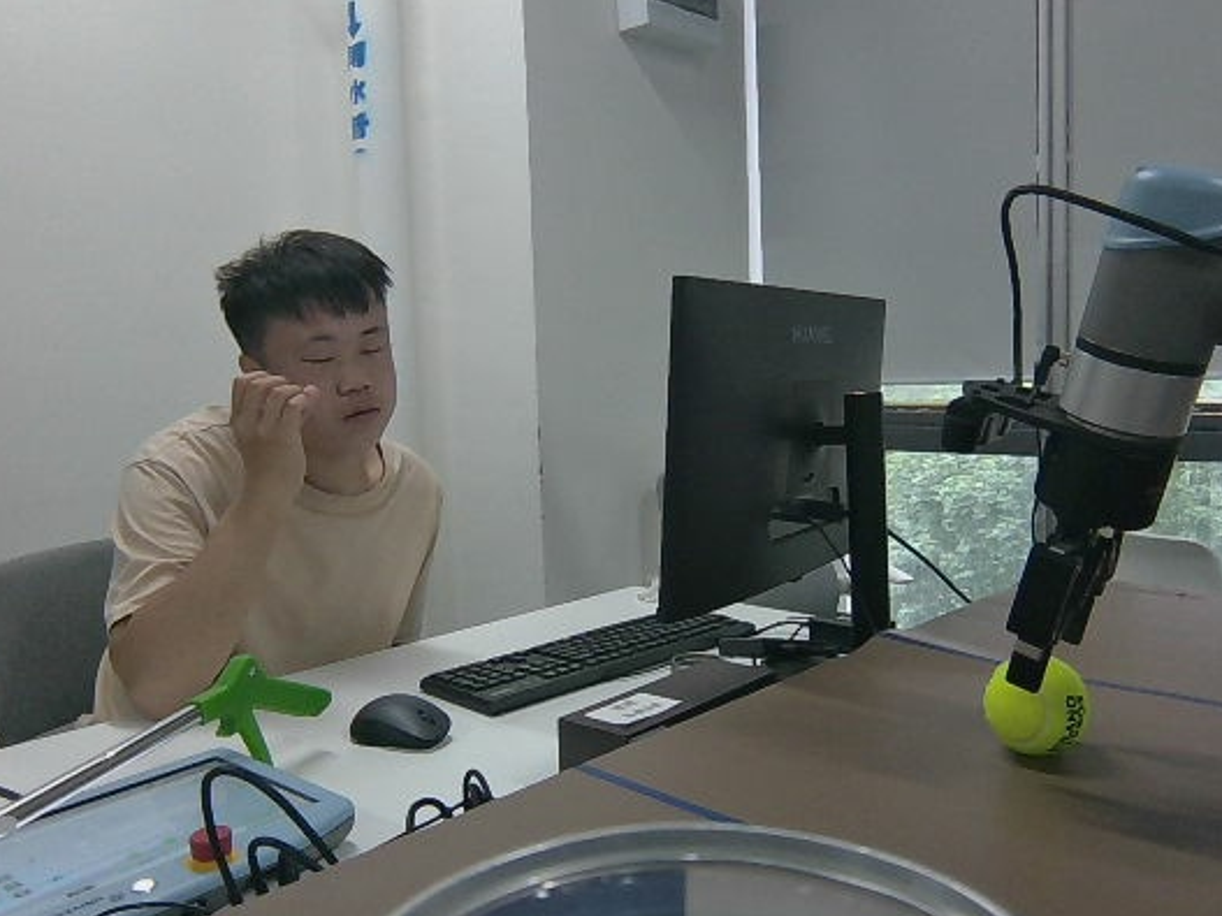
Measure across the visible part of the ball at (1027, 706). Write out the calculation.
True size ≈ 6.7 cm
Edges: (984, 706), (1088, 706)
Apparent size = 1088 - 984 = 104 px
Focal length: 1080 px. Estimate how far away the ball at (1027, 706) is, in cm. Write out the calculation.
Distance = focal length * true size / apparent size = 1080 * 6.7 / 104 = 69.6 cm
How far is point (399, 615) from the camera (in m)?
1.494
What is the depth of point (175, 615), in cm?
114.2
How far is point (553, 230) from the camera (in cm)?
236.0
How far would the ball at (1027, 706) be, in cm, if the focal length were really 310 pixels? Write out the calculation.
Distance = focal length * true size / apparent size = 310 * 6.7 / 104 = 20.0 cm
